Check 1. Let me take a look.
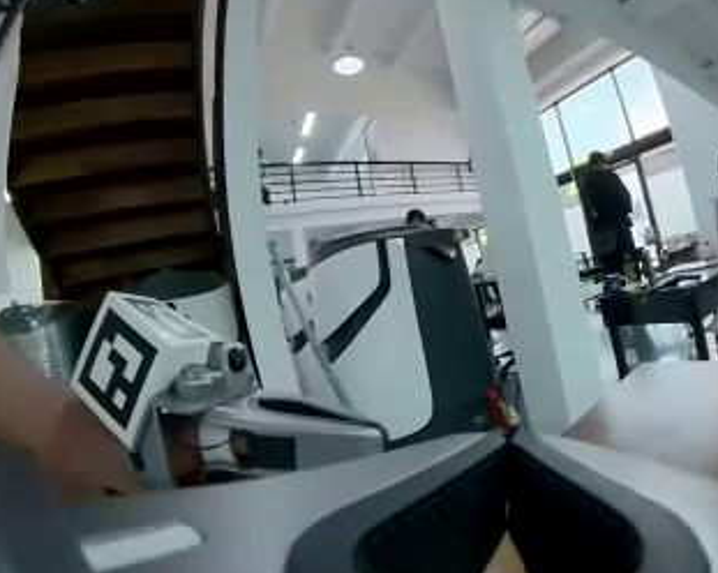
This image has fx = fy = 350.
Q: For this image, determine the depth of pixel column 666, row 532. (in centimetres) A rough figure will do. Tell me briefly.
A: It's 5 cm away.
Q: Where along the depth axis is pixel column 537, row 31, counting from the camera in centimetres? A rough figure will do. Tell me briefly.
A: 493 cm or so.
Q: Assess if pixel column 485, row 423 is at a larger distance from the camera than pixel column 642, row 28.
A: no
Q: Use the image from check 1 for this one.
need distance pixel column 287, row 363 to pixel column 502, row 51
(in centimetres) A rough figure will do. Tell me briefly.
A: I get 132 cm.
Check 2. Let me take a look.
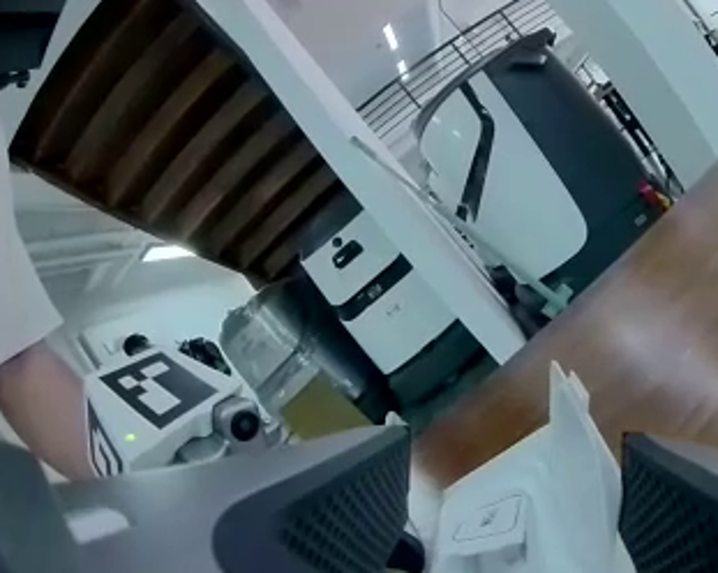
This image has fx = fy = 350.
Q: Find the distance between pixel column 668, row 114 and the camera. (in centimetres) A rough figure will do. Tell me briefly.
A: 62 cm or so.
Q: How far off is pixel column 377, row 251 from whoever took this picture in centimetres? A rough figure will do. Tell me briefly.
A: 179 cm from the camera.
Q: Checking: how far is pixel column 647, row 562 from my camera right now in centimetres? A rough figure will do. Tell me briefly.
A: Looks like 5 cm.
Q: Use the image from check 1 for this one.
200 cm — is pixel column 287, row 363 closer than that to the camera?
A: yes
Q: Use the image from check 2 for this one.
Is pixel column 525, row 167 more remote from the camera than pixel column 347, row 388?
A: no
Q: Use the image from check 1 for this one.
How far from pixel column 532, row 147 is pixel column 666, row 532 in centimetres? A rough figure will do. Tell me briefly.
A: It's about 130 cm.
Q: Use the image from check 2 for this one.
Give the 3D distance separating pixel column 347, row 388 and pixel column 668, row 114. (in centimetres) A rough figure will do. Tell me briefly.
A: My estimate is 201 cm.
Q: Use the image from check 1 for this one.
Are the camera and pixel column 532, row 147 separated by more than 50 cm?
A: yes
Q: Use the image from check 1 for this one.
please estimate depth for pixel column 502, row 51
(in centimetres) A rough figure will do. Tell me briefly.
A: Approximately 110 cm.
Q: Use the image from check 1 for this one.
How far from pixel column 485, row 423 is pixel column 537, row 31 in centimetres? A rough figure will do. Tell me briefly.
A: ~691 cm
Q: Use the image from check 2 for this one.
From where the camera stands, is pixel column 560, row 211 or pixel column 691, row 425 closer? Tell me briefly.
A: Pixel column 691, row 425 is nearer the lens.
